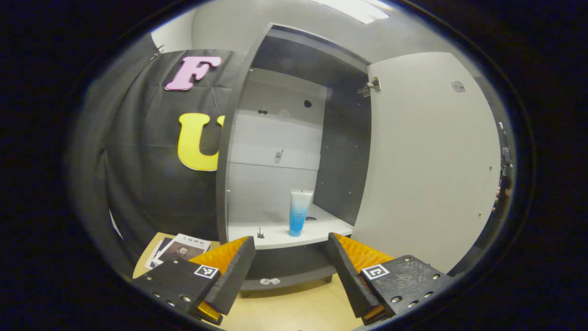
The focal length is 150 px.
The range from the camera to point (x=314, y=174) is 29 inches.
Looking at point (x=354, y=264) and point (x=235, y=184), what sits nearer the lens is point (x=354, y=264).
The distance from the camera to point (x=335, y=86) is 25 inches.
In this image, point (x=320, y=244) is behind point (x=398, y=138) by roughly 14 inches.
Looking through the camera, point (x=301, y=71) is about 22 inches away.
